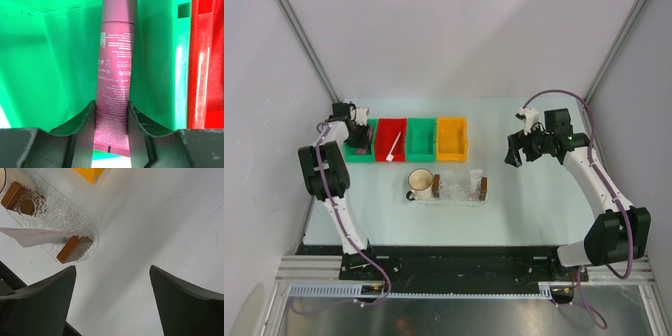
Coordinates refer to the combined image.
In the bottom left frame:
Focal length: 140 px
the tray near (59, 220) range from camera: 35 cm
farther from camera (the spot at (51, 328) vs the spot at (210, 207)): The spot at (210, 207)
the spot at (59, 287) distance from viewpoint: 11 cm
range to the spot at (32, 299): 7 cm
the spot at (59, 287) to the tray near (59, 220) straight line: 28 cm
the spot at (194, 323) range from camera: 7 cm
